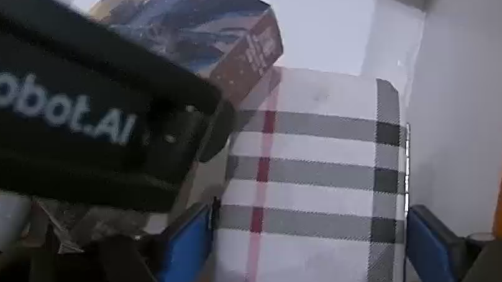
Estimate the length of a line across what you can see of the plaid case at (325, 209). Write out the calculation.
Physical size: about 5.4 cm
Endpoints: (221, 203), (404, 215)
Size in the image = sqrt((404 - 221)^2 + (215 - 203)^2) = 183 px
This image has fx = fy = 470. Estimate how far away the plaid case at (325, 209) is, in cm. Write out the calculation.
Distance from the camera = focal length * physical size / size in the image = 470 * 5.4 / 183 = 13.9 cm
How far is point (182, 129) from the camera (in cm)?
8.1
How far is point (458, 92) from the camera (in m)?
0.199
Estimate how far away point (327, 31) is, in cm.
26.2
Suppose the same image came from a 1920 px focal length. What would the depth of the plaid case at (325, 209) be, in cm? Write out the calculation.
Distance from the camera = focal length * physical size / size in the image = 1920 * 5.4 / 183 = 56.7 cm
